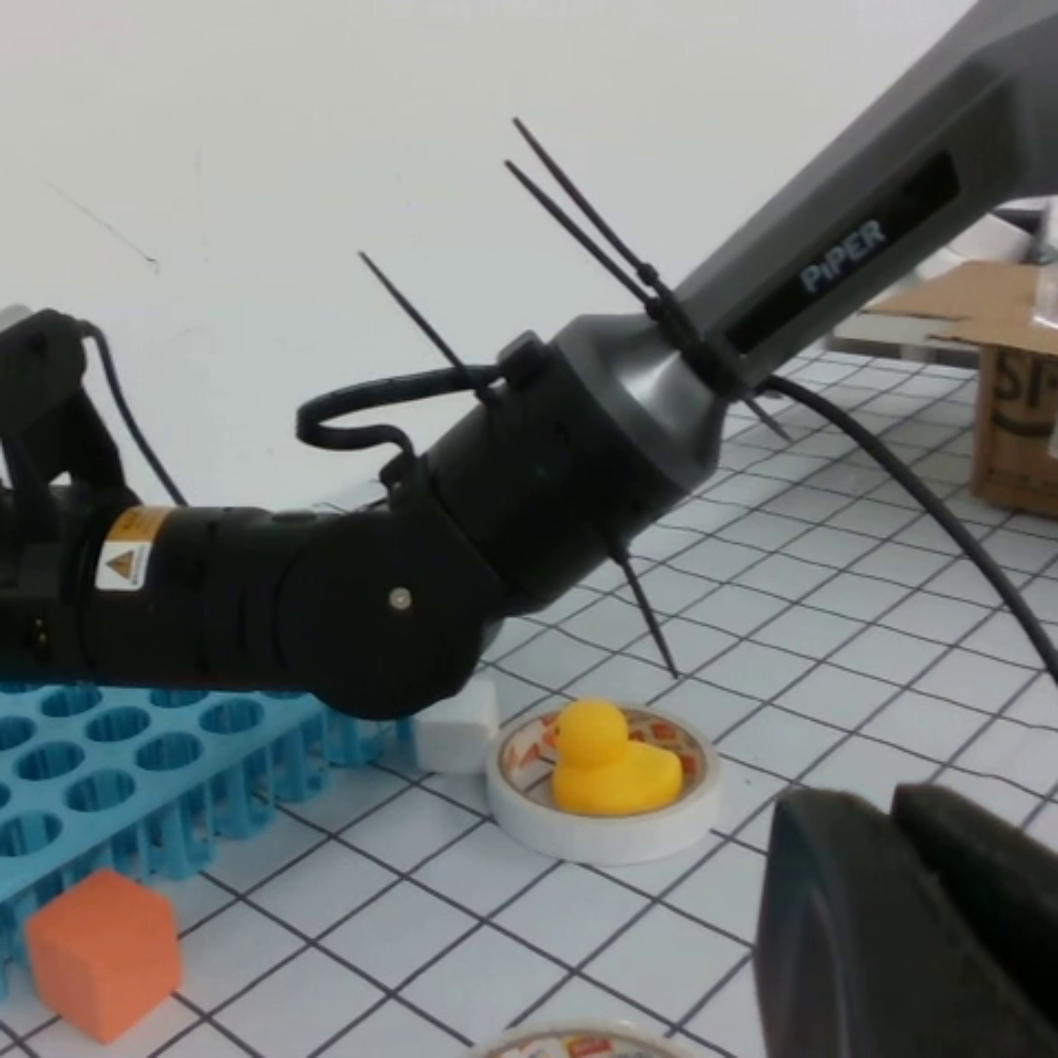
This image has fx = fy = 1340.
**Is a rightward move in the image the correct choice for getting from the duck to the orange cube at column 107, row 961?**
No

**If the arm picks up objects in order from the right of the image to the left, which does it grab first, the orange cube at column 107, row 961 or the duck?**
The duck

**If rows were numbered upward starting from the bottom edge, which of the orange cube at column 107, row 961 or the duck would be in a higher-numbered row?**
The duck

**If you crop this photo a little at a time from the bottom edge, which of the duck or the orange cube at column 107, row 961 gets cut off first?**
The orange cube

